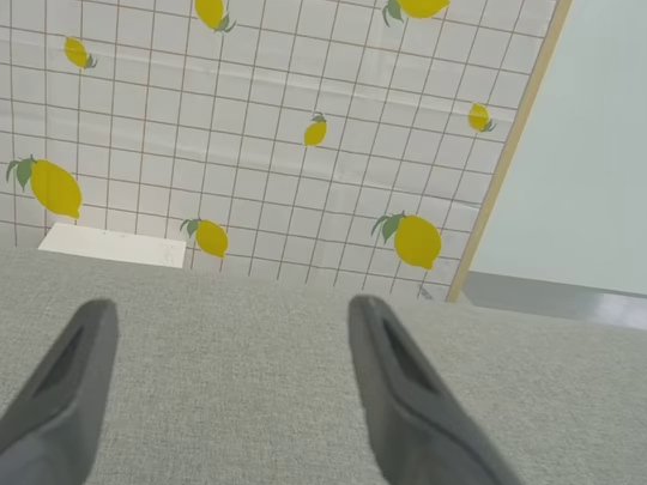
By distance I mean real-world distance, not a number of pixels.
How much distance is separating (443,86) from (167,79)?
14.90 inches

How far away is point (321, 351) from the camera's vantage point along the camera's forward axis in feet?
1.177

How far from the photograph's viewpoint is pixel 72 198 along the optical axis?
2.794 ft

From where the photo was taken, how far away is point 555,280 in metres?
1.243

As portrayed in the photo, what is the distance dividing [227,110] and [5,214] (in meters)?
0.380

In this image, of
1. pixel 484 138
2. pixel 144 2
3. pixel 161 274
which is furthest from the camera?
pixel 484 138

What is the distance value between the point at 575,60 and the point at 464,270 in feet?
1.274

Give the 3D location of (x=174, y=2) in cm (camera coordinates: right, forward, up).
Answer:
(-19.5, 76.3, 31.3)

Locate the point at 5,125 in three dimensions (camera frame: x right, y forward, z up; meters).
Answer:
(-0.455, 0.790, 0.172)

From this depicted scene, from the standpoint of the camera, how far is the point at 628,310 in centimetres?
128.7

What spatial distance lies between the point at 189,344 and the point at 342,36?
0.593 meters

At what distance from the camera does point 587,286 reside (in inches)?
49.56

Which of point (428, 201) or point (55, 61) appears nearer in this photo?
point (55, 61)

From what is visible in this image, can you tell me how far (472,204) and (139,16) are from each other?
0.549 metres

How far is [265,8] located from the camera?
2.576 feet

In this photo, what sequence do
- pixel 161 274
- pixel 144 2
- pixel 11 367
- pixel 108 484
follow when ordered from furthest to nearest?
pixel 144 2 → pixel 161 274 → pixel 11 367 → pixel 108 484

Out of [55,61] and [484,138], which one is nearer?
[55,61]

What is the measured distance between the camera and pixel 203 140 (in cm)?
84.6

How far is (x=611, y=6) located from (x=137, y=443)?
104.0 centimetres

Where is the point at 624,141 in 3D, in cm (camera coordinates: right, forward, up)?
(50.6, 113.6, 17.1)

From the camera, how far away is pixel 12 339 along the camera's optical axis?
11.73 inches

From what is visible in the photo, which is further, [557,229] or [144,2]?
[557,229]

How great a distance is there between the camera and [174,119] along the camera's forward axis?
82.5 centimetres
